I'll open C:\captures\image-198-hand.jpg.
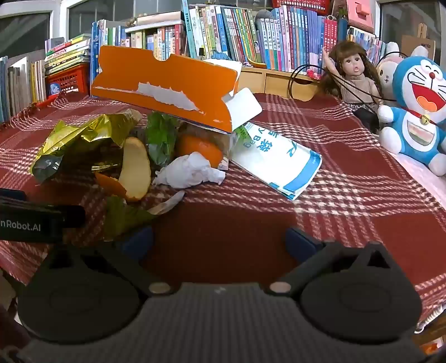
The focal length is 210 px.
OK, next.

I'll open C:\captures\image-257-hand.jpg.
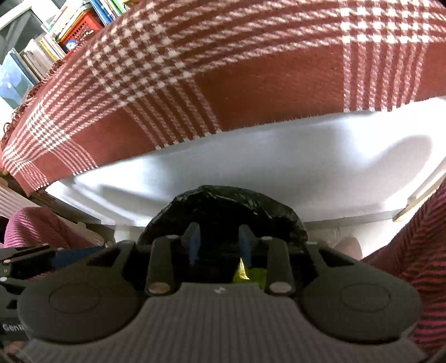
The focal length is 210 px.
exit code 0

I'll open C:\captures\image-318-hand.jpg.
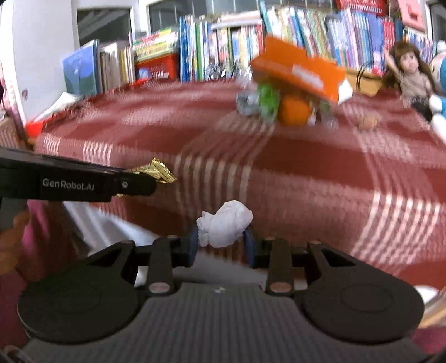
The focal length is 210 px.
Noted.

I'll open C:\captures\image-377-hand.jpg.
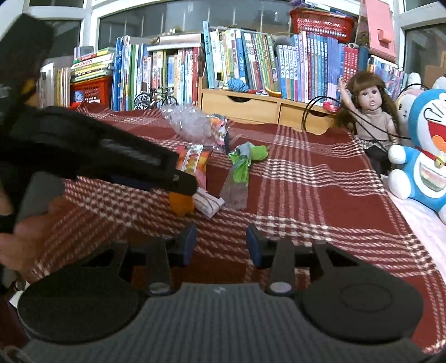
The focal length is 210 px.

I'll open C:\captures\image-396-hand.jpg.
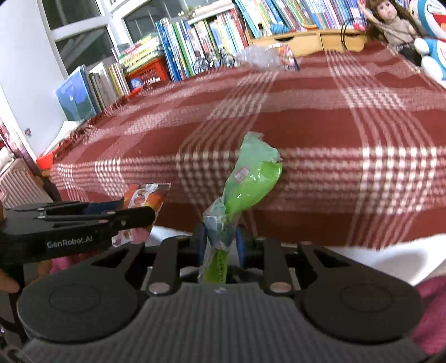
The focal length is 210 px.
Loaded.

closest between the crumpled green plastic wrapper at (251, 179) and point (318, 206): The crumpled green plastic wrapper at (251, 179).
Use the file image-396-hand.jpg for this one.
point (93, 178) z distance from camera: 360 millimetres.
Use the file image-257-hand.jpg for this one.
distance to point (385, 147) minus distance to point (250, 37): 136 millimetres.
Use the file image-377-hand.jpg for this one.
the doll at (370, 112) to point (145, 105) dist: 706 millimetres.
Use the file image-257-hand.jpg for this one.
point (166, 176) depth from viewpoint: 410 millimetres.
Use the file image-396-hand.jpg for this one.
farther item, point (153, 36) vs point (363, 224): Point (153, 36).
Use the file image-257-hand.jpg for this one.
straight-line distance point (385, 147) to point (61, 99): 451 millimetres.
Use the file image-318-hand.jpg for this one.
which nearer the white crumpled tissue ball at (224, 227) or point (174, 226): The white crumpled tissue ball at (224, 227).
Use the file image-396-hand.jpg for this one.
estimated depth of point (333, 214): 196 millimetres.
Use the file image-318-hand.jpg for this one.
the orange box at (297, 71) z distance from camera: 223 millimetres.
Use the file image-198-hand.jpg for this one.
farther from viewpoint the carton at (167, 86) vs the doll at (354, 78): The doll.
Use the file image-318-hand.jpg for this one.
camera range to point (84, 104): 501 millimetres.
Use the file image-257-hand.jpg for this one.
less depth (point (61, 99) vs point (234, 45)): Point (234, 45).
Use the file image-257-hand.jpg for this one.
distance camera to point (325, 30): 98 millimetres.
